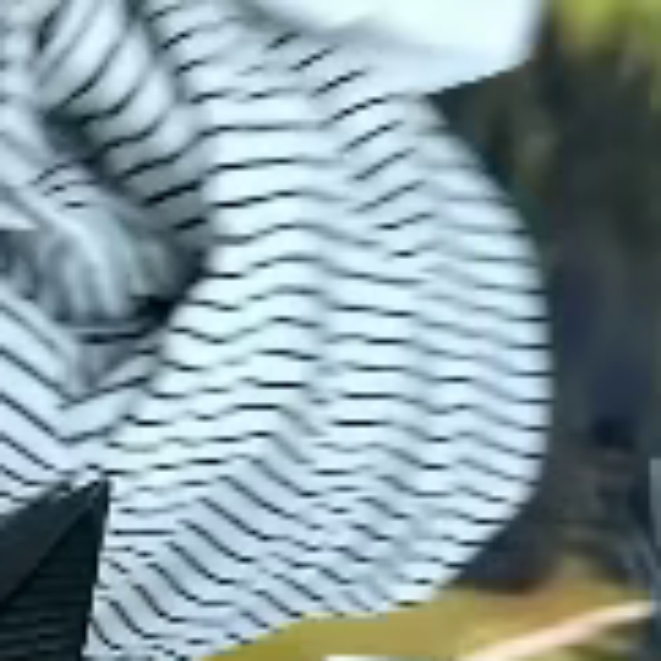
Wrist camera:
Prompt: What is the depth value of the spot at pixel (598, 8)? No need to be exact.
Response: around 11 in

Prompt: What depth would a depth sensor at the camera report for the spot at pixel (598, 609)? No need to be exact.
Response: around 12 in

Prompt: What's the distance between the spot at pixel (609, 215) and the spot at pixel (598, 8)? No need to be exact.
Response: around 2 in

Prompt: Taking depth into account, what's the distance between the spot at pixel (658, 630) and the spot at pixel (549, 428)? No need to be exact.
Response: around 2 in

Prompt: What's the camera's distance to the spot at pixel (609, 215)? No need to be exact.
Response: around 11 in

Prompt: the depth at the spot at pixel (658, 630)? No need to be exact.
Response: around 12 in

